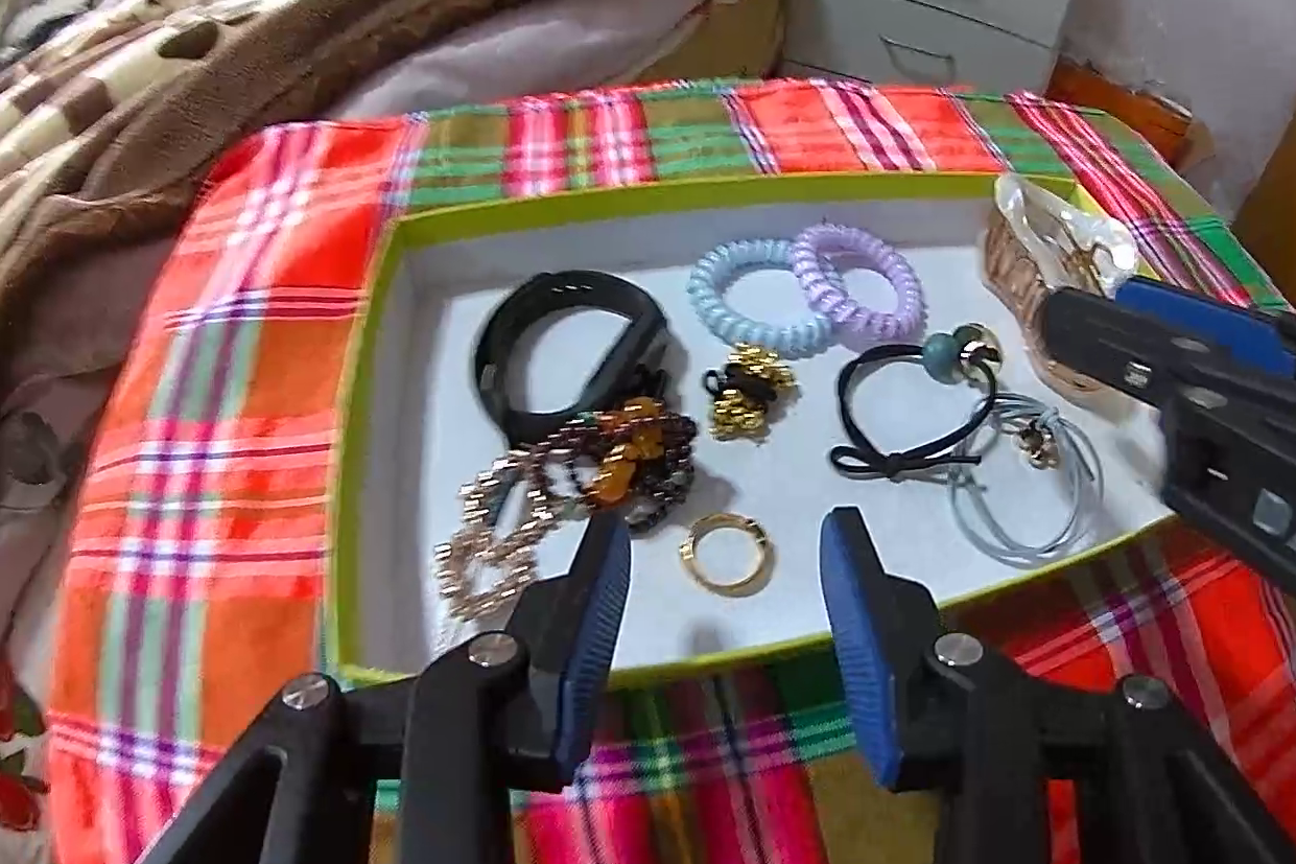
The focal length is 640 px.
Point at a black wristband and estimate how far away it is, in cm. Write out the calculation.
Pixel: (623, 375)
Opposite edges: (475, 382), (661, 312)
Size in the image = √((661 - 475)² + (382 - 312)²) = 199 px
Actual size ≈ 5.8 cm
Depth = focal length · actual size / size in the image = 640 · 5.8 / 199 = 18.7 cm
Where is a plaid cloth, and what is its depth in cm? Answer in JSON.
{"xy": [722, 851], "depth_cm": 11.5}
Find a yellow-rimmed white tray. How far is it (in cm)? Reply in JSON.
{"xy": [415, 437], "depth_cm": 17.5}
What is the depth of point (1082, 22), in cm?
86.5
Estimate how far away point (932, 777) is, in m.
0.064
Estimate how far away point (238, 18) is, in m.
0.465
